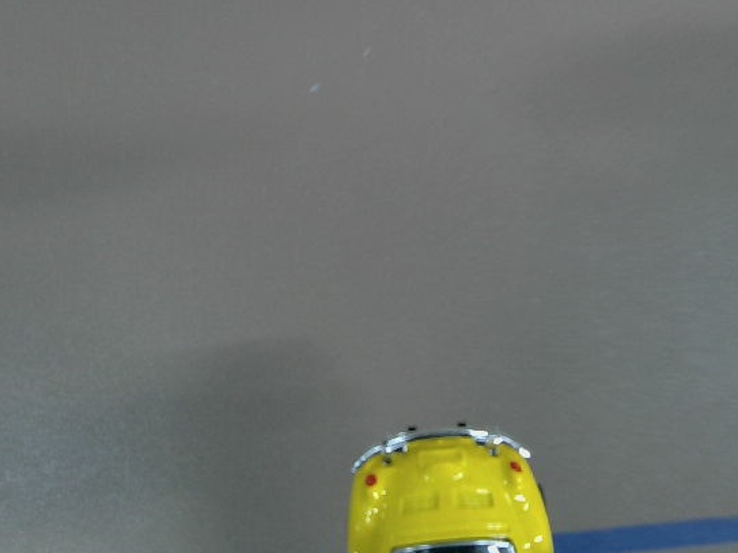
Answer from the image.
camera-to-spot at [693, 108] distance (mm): 239
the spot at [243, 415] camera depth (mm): 242
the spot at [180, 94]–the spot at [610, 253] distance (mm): 179
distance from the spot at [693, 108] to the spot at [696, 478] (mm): 143
